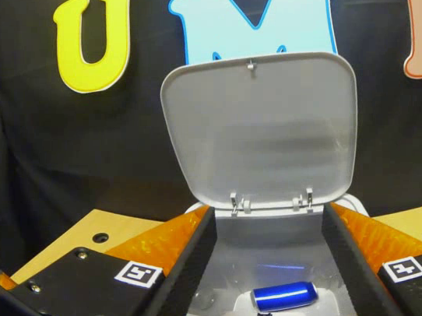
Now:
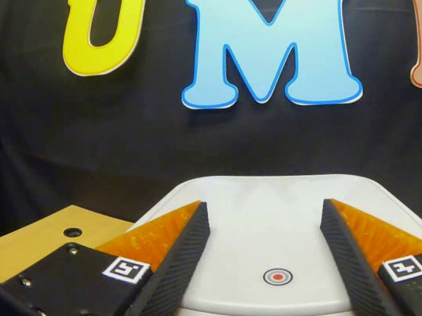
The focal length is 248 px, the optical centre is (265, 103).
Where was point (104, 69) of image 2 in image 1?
[103, 85]
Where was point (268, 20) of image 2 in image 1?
[254, 23]
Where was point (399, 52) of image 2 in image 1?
[392, 44]
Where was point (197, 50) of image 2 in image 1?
[187, 59]
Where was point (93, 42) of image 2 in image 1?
[86, 59]
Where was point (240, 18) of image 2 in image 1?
[226, 23]
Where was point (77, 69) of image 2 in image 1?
[76, 87]
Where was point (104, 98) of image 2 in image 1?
[108, 110]
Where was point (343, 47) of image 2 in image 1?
[333, 45]
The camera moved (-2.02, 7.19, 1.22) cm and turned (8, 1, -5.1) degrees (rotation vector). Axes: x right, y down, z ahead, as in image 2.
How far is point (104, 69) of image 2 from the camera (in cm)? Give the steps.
Same point in image 1: (103, 85)
Lens distortion: too large to triangulate
Depth by eye ≈ 46.2 cm
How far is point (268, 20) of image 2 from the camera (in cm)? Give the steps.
Same point in image 1: (254, 23)
Lens distortion: too large to triangulate
Depth by eye ≈ 44.5 cm
